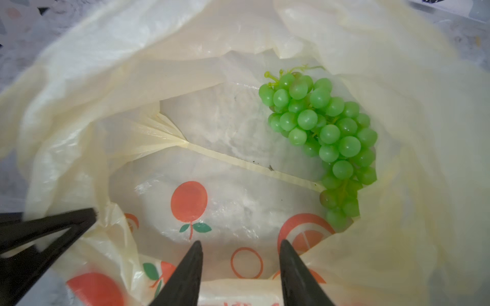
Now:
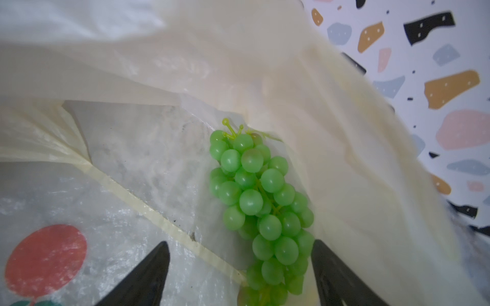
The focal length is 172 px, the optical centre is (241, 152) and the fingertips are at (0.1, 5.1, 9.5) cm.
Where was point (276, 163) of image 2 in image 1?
[320, 84]
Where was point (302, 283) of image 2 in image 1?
[375, 169]
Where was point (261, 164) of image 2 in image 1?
[307, 89]
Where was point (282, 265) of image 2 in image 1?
[349, 160]
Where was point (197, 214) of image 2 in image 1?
[269, 154]
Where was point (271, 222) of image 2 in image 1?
[329, 129]
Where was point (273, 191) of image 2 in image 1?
[323, 105]
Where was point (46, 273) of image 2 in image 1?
[191, 209]
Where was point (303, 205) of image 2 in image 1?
[356, 111]
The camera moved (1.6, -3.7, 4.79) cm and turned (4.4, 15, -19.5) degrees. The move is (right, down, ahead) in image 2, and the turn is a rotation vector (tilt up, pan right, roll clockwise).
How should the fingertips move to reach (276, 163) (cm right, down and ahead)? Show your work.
Match in image 1: (320, 84)
Lens distortion: small, but non-square pixels can throw off triangulation
Estimated depth ≈ 14.8 cm
Right of the camera = (x - centre x) × depth / focal length = (276 - 241) × 14.8 / 172 = 3.0 cm
Down from the camera = (y - centre y) × depth / focal length = (163 - 152) × 14.8 / 172 = 0.9 cm
From the fingertips = (right, down, depth) - fingertips = (3.0, 0.9, 14.8) - (0.1, 5.1, 9.5) = (2.9, -4.2, 5.3) cm
Would closing now pinch that exact spot? no
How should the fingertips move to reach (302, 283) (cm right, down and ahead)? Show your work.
Match in image 1: (375, 169)
Lens distortion: small, but non-square pixels can throw off triangulation
Estimated depth ≈ 14.4 cm
Right of the camera ≈ 5.1 cm
Down from the camera ≈ 10.3 cm
From the fingertips = (right, down, depth) - fingertips = (5.1, 10.3, 14.4) - (0.1, 5.1, 9.5) = (5.0, 5.2, 4.9) cm
Would closing now pinch that exact spot? no
